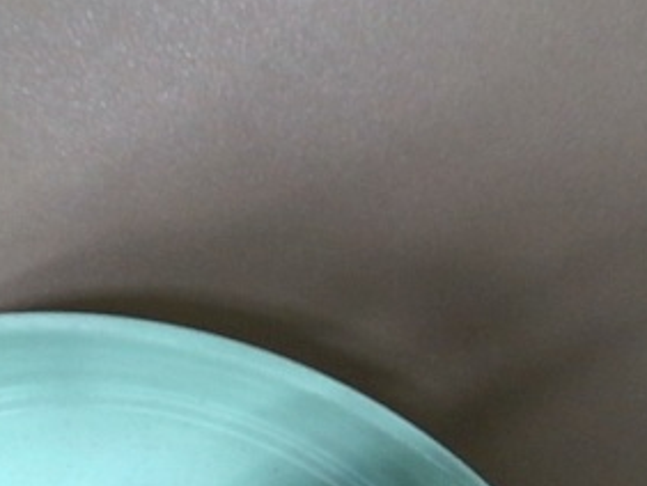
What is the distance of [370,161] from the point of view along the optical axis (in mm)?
159

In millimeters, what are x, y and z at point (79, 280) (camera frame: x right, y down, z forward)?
(-44, 7, 158)

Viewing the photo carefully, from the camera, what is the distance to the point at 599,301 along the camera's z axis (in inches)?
6.43

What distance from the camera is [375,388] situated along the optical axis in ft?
0.53

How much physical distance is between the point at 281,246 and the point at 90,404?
0.144 feet

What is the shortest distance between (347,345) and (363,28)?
5.5 centimetres

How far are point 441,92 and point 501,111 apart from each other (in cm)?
1.1

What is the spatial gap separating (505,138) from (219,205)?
2.01 inches

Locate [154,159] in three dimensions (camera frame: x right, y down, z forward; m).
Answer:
(-0.030, -0.015, 0.157)

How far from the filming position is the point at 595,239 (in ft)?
0.53

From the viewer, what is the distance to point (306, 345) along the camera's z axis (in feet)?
0.53

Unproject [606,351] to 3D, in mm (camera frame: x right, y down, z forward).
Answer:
(51, 20, 164)

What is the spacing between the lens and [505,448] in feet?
0.54

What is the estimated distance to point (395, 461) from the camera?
0.14 m

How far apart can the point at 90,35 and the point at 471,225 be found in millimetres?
74

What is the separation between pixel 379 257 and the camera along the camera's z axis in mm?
160

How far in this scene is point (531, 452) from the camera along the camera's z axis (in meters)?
0.17

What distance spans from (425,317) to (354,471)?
31mm
